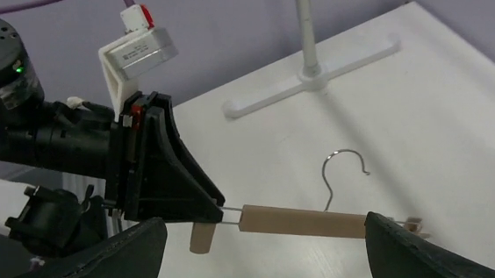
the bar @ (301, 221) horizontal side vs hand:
Right
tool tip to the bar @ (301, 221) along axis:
11 centimeters
